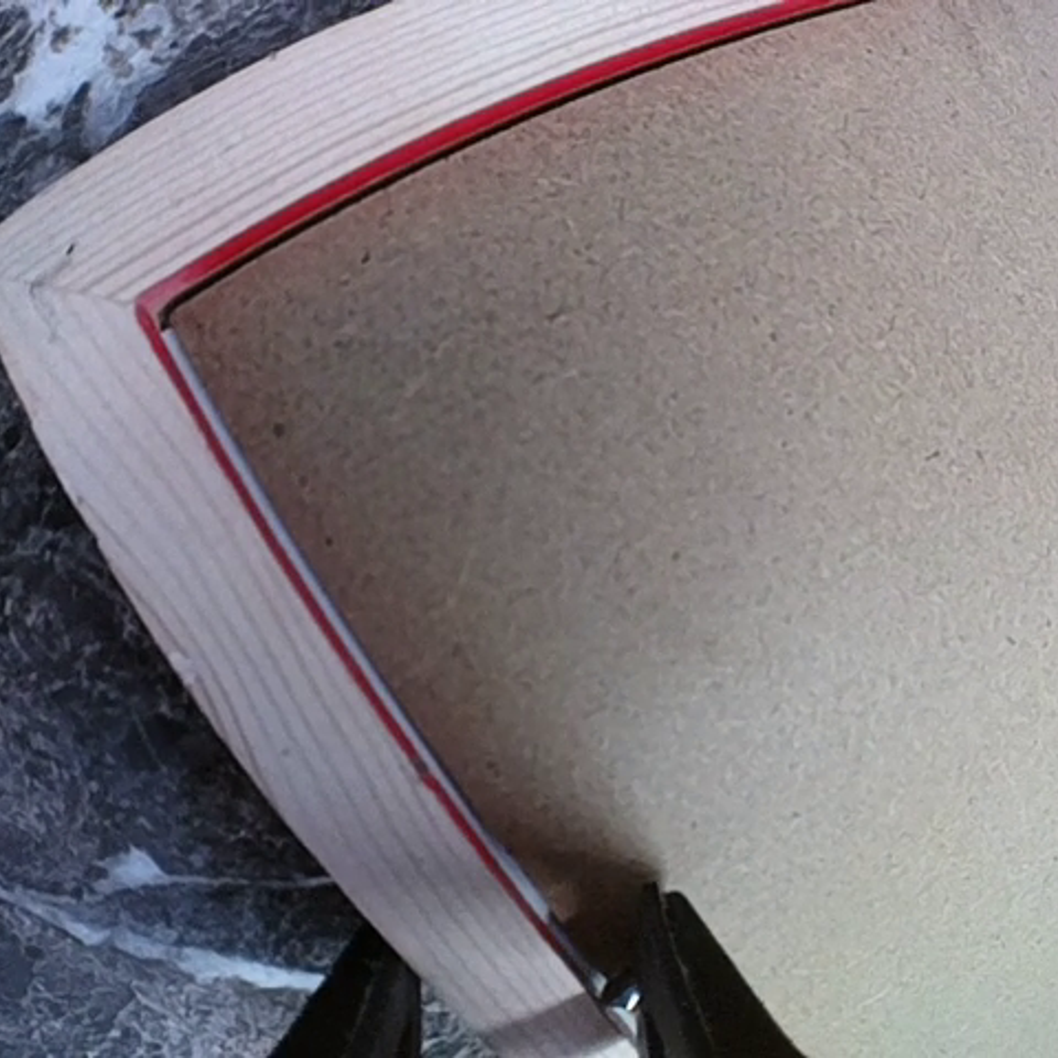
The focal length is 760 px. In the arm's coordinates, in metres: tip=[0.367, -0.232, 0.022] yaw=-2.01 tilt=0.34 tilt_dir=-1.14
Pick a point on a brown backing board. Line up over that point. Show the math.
Brown backing board: pixel (741, 439)
Going straight down, the gripper lands at: (528, 932)
Offset right in the image ≈ 0.028 m
Offset up in the image ≈ 0.064 m
Image right, in the arm's axes = (cos(yaw), sin(yaw)) = (cos(-2.01), sin(-2.01)) = (-0.425, -0.905)
Image up, in the arm's axes = (-sin(yaw), cos(yaw)) = (0.905, -0.425)
Move = offset right × image right + offset up × image up = 0.028 × (-0.425, -0.905) + 0.064 × (0.905, -0.425) = (0.046, -0.053) m
New position = tip + move = (0.367, -0.232) + (0.046, -0.053) = (0.413, -0.285) m
Distance to move = √(0.046² + (-0.053)²) = 0.070 m
Lined up already (within 0.02 m)? 0.070 ≥ 0.02, so no
